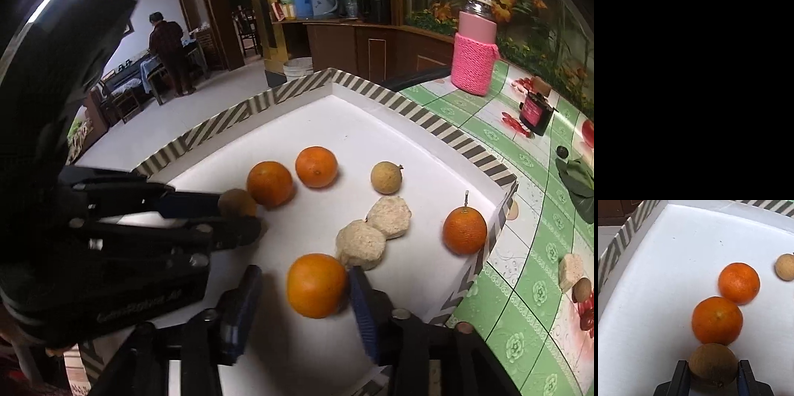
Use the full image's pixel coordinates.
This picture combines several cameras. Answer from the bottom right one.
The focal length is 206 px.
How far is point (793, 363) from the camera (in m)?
0.14
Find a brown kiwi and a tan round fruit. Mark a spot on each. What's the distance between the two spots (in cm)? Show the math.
Brown kiwi: pixel (712, 364), depth ≈ 10.9 cm
Tan round fruit: pixel (787, 266), depth ≈ 16.1 cm
Offset in the image plane ≈ 9.2 cm
Depth offset = 16.1 - 10.9 = 5.2 cm
Total distance = √(offset in the image plane² + depth offset²) = √(9.2² + 5.2²) = 10.6 cm
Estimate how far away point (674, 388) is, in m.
0.09
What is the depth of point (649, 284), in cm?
15.8
